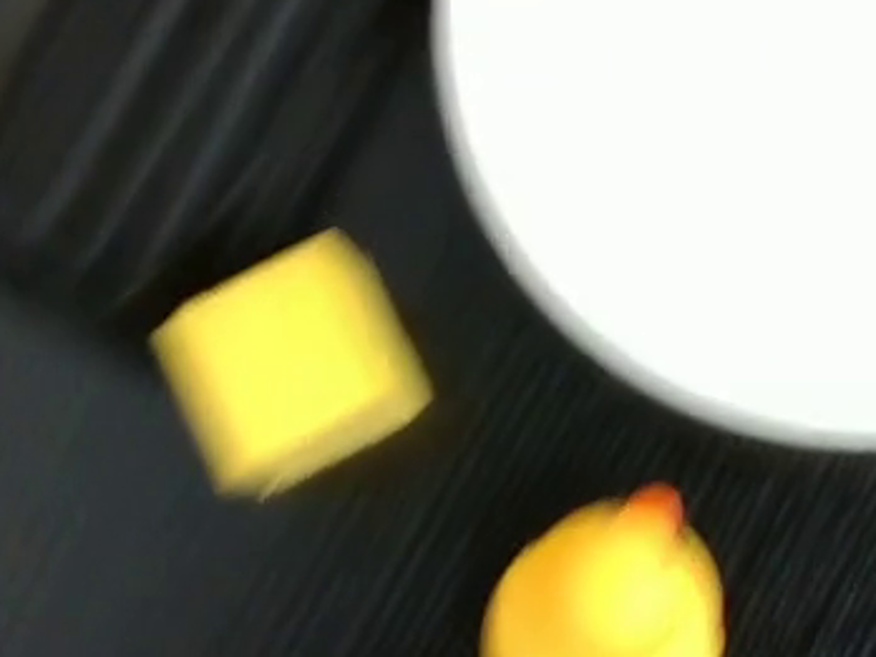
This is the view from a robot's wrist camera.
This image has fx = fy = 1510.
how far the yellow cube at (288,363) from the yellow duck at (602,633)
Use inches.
3.4 in
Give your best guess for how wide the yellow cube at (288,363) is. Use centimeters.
5.4 cm
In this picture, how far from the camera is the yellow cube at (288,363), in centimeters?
31.9 cm
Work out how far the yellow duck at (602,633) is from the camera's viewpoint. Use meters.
0.300 m
